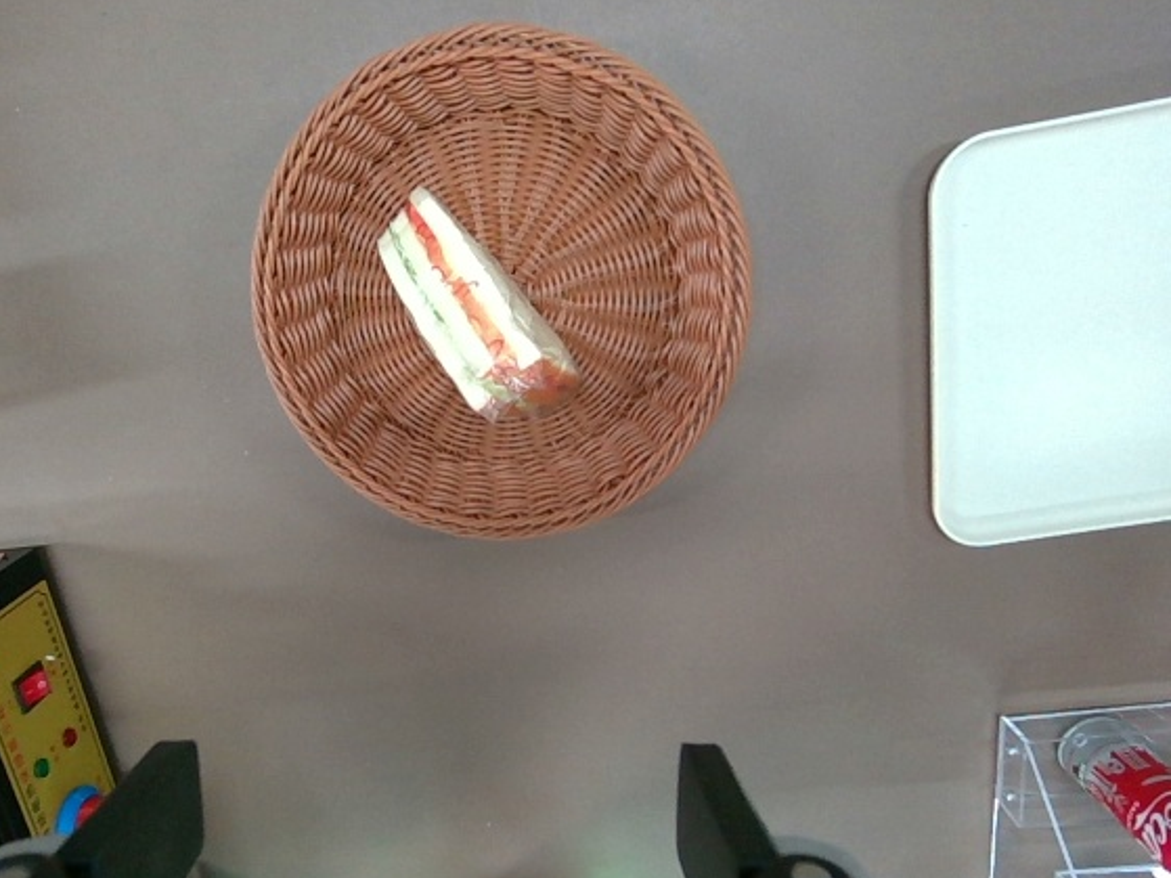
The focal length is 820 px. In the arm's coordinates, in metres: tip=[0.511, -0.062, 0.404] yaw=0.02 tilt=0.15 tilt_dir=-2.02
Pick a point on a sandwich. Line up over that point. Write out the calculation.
Sandwich: pixel (472, 304)
Going straight down, the gripper lands at: (524, 397)
Gap right in the picture ≈ -0.023 m
Gap up in the picture ≈ 0.067 m
Picture right, in the arm's axes = (cos(yaw), sin(yaw)) = (cos(0.02), sin(0.02)) = (1.000, 0.020)
Picture up, in the arm's axes = (-sin(yaw), cos(yaw)) = (-0.020, 1.000)
Move = gap right * picture right + gap up * picture up = -0.023 * (1.000, 0.020) + 0.067 * (-0.020, 1.000) = (-0.024, 0.067) m
New position = tip + move = (0.511, -0.062) + (-0.024, 0.067) = (0.487, 0.005) m
Length of the move = sqrt((-0.024)^2 + 0.067^2) = 0.071 m
Lined up to begin with (within 0.02 m)? 0.071 >= 0.02, so no
